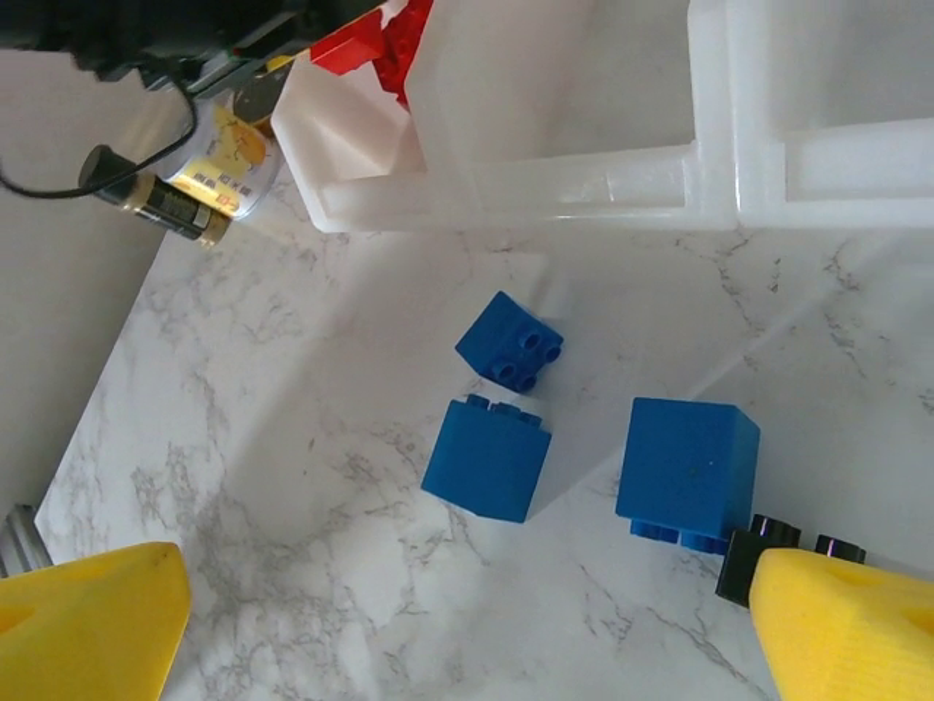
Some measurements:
Input: To set a block down between the blue block near (488, 459) and the blue lego near (692, 451) in the image, which side of the blue block near (488, 459) should it go on, left or right?
Output: right
Input: If the image were mirrored left-to-right, which side would the blue lego near (692, 451) be on relative to the blue block near (488, 459), right or left?
Output: left
